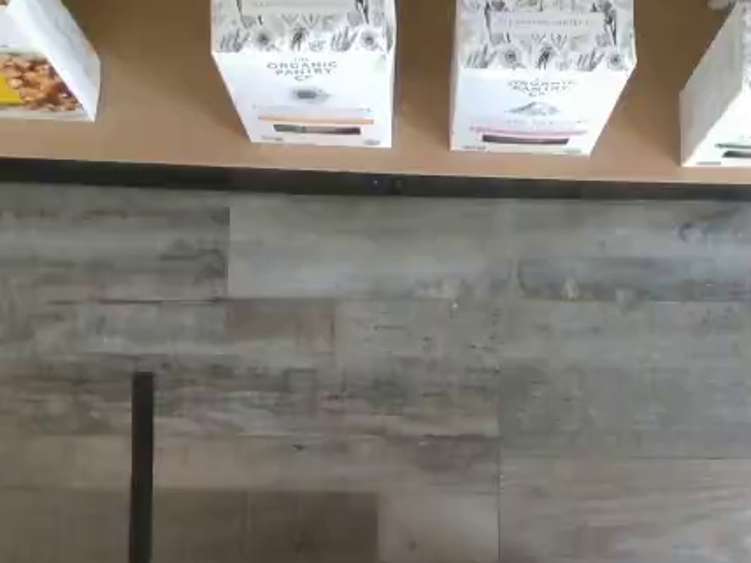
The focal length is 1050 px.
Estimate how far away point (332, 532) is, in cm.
92.9
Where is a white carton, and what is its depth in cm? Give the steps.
Location: (304, 37)
Edge pixels: (212, 54), (393, 58)
Size in the image = sqrt((393 - 212)^2 + (58 - 54)^2) = 181 px
Actual size ≈ 12.3 cm
Distance = focal length * actual size / size in the image = 1050 * 12.3 / 181 = 71.4 cm
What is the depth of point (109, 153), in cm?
89.2
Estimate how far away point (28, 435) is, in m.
0.936
